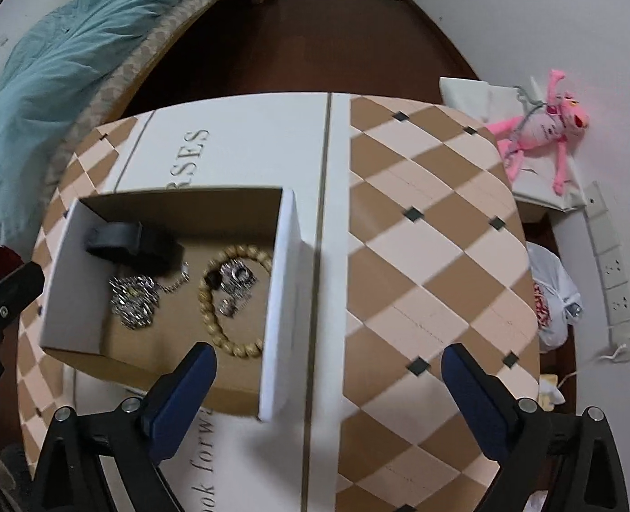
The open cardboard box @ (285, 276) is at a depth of 137 mm.
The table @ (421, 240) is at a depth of 213 mm.
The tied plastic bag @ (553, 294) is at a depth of 447 mm.
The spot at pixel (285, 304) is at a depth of 144 mm.
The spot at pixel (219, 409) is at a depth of 118 mm.
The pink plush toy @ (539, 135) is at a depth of 495 mm.
